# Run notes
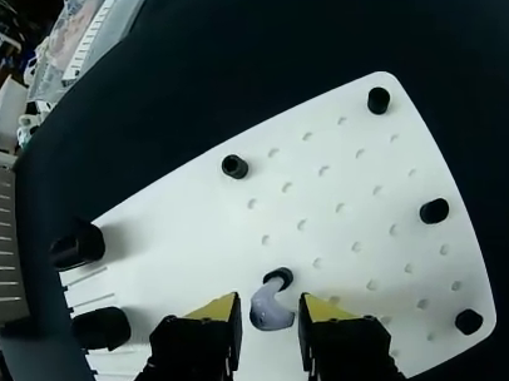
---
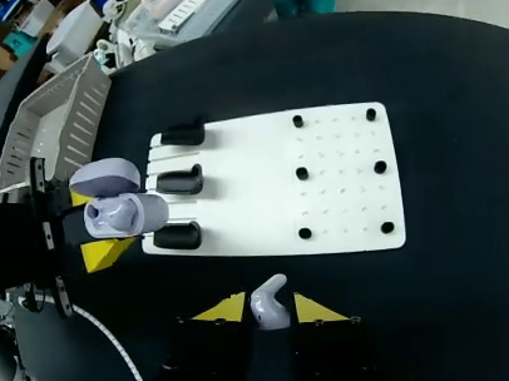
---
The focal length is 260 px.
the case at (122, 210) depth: 12.0 cm
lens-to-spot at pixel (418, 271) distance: 21.7 cm
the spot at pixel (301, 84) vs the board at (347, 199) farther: The spot at pixel (301, 84)
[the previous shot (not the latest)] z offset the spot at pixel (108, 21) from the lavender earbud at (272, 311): 27.6 cm
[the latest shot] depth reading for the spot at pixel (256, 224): 27.1 cm
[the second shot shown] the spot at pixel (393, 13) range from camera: 29.3 cm
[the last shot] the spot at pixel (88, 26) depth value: 117.8 cm
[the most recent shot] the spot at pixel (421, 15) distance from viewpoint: 27.8 cm
